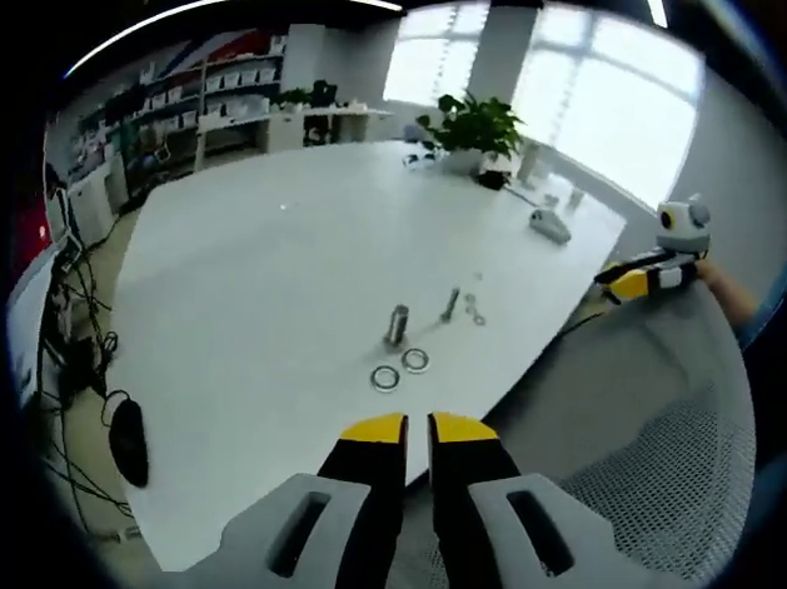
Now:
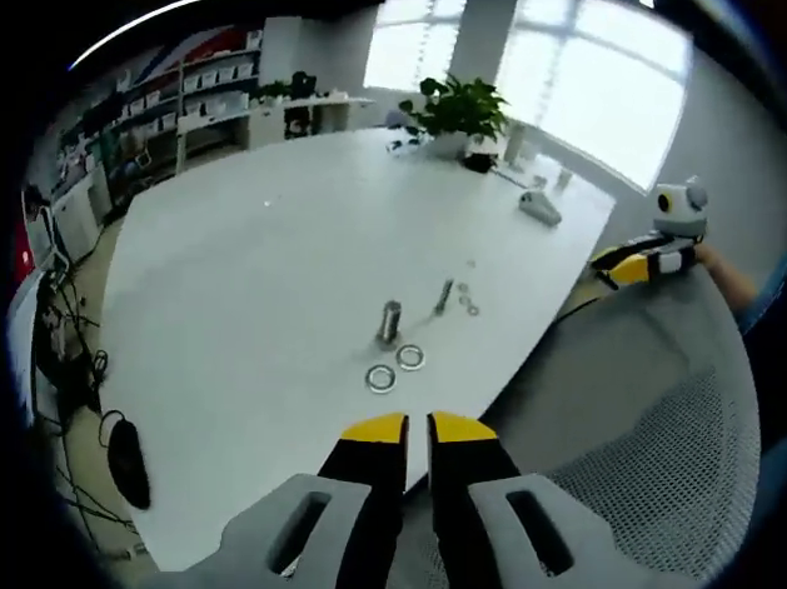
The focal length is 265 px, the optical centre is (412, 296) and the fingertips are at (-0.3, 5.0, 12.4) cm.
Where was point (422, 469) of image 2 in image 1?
[422, 468]
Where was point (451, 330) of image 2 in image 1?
[456, 337]
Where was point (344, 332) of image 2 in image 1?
[352, 333]
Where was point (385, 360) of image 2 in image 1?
[389, 362]
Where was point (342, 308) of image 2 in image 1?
[351, 310]
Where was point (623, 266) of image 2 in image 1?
[623, 281]
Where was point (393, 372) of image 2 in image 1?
[397, 373]
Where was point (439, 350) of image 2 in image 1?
[445, 355]
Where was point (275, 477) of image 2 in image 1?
[275, 477]
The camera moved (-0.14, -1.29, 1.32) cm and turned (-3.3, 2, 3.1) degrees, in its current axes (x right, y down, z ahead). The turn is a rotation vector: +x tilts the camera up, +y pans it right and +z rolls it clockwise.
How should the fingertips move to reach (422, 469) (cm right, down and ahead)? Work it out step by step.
Same point in image 1: (422, 468)
Lens distortion: large, but it has little effect on this depth
With the camera's turn undone = (422, 468) rotated by (3.3, -2, -3.1) degrees = (421, 446)
Disparity in y = 446 - 469 = -23 px
Pixels from centre = 446 - 296 = 150 px
Depth = (focal length · move down - pixels from centre · move ahead) / disparity = (265 · (-1.29) - 150 · 1.32) / (-23) = (-341.85 - 198) / (-23) = -539.85 / (-23) = 23.5 cm
Right of the camera ≈ 1.1 cm
Down from the camera ≈ 18.1 cm
From the fingertips = (right, down, depth) - fingertips = (1.1, 18.1, 23.5) - (-0.3, 5.0, 12.4) = (1.4, 13.1, 11.1) cm
Would closing now pinch that exact spot? no
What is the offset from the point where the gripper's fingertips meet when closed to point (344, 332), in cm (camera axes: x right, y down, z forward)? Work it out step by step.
Same point in image 1: (352, 333)
Lens distortion: small
With the camera's turn undone = (352, 333) rotated by (3.3, -2, -3.1) degrees = (344, 321)
Disparity in y = 321 - 332 = -11 px
Pixels from centre = 321 - 296 = 25 px
Depth = (focal length · move down - pixels from centre · move ahead) / disparity = (265 · (-1.29) - 25 · 1.32) / (-11) = (-341.85 - 33) / (-11) = -374.85 / (-11) = 34.1 cm
Right of the camera ≈ -8.9 cm
Down from the camera ≈ 4.7 cm
From the fingertips = (right, down, depth) - fingertips = (-8.9, 4.7, 34.1) - (-0.3, 5.0, 12.4) = (-8.6, -0.3, 21.7) cm
Would closing now pinch that exact spot? no
